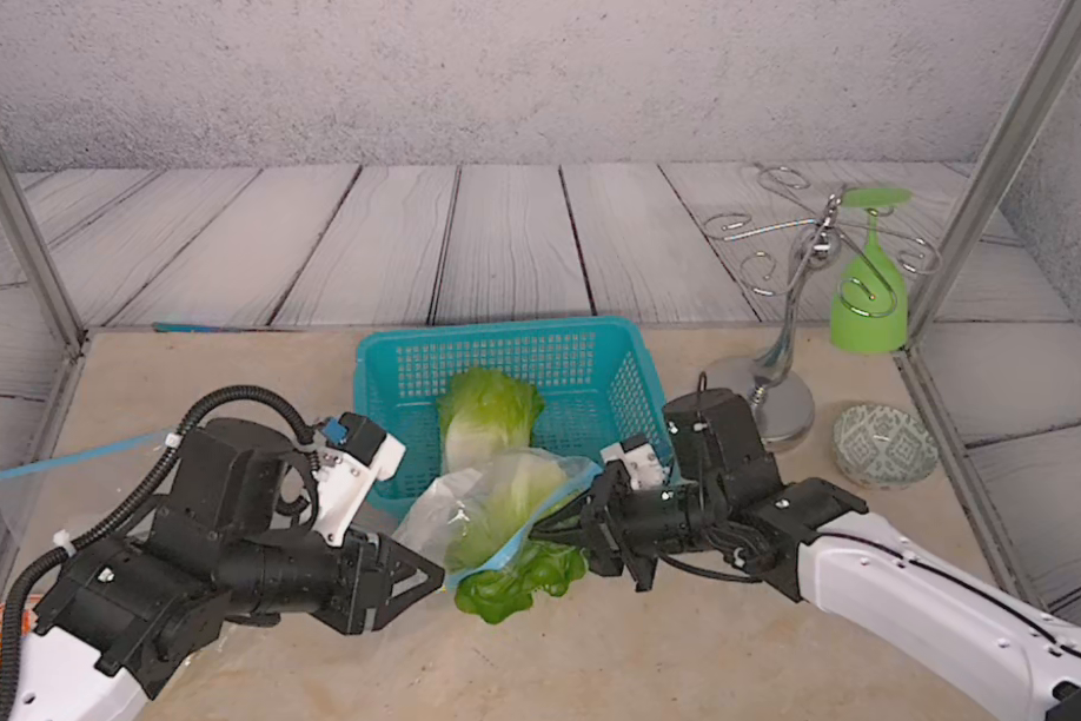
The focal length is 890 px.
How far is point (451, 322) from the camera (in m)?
1.27
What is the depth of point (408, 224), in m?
1.14
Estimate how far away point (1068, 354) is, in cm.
96.2
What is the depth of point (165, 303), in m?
1.24
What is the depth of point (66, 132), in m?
1.04
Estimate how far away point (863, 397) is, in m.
1.16
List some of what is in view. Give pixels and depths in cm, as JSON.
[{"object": "silver metal cup rack", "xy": [800, 217], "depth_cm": 93.2}, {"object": "green plastic goblet", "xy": [871, 303], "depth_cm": 86.8}]
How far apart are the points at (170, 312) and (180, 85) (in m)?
0.35
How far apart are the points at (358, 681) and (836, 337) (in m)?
0.66
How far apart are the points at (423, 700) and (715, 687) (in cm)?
29.8
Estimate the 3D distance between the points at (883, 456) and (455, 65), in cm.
68.8
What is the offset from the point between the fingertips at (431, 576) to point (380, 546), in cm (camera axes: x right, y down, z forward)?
-3.5, -3.5, -6.7
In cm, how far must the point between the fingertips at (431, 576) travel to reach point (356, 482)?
11.2
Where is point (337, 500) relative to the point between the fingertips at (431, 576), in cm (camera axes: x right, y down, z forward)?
-6.6, -6.7, -6.2
